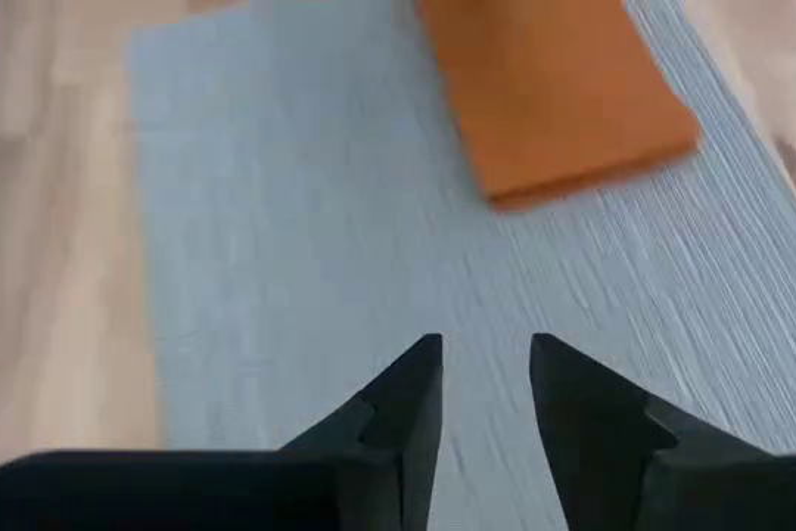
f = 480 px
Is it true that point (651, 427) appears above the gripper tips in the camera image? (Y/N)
N
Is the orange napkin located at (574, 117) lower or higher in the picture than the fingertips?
higher
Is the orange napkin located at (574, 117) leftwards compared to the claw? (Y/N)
N
